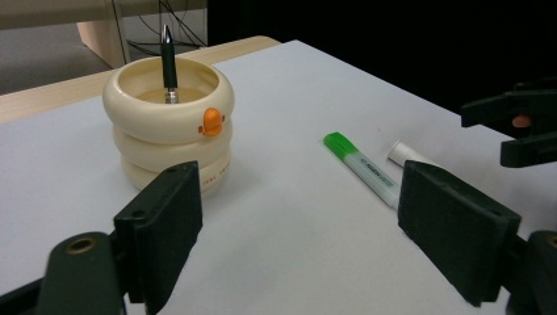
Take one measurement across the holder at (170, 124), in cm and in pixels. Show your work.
Physical span ≈ 9.2 cm
Edge pixels: (112, 121), (232, 129)
Span in pixels = √((232 − 112)² + (129 − 121)²) = 120 px
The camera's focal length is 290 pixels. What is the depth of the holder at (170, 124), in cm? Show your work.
Distance = focal length × physical span / span in pixels = 290 × 9.2 / 120 = 22.2 cm
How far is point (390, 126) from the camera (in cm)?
41.4
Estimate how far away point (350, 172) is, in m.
0.328
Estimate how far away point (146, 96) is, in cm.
25.6
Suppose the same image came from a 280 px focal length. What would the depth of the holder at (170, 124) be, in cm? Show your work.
Distance = focal length × physical span / span in pixels = 280 × 9.2 / 120 = 21.5 cm
